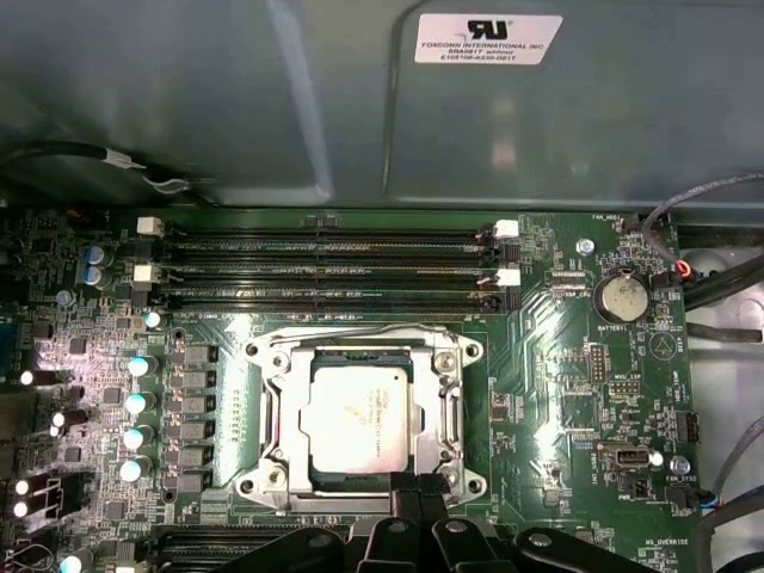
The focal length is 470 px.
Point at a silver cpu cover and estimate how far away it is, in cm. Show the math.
Location: (362, 418)
Endpoints: (261, 421), (461, 416)
Apparent size = √((461 − 261)² + (421 − 416)²) = 200 px
Physical size ≈ 8.2 cm
Depth = focal length × physical size / apparent size = 470 × 8.2 / 200 = 19.3 cm
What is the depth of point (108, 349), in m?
0.201
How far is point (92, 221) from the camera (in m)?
0.208
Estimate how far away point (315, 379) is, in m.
0.194
